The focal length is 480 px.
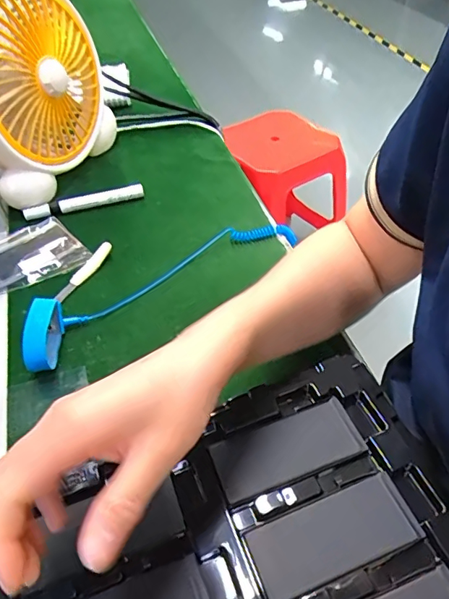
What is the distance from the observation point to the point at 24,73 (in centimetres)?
52.4

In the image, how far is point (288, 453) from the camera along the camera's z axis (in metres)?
0.33

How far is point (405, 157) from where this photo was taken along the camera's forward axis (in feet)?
1.01

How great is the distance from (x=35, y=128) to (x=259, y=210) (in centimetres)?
28.7

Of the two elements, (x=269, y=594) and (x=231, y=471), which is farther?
(x=231, y=471)

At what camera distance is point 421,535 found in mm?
279

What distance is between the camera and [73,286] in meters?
0.49

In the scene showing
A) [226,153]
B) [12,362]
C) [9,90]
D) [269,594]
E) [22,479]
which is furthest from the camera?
[226,153]

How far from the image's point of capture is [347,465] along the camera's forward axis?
1.033 feet

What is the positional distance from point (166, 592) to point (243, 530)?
55mm

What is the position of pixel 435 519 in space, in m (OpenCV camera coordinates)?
(0.125, 0.130, 0.281)

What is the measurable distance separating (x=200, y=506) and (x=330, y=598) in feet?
0.30

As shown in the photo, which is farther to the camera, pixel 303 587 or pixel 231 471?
pixel 231 471

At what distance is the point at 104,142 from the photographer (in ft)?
2.23

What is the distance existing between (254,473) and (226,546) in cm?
4.9

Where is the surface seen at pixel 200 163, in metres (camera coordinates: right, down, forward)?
(-0.032, -0.182, 0.648)

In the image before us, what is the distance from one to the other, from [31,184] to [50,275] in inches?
5.81

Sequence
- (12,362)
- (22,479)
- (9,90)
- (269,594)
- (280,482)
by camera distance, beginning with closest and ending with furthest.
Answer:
(22,479)
(269,594)
(280,482)
(12,362)
(9,90)

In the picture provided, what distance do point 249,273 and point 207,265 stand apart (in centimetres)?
4.5

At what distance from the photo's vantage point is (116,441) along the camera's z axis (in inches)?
8.92

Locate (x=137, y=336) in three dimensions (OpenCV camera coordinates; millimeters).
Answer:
(-82, 35, 451)

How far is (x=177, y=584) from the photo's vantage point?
26.8 cm

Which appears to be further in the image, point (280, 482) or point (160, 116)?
point (160, 116)
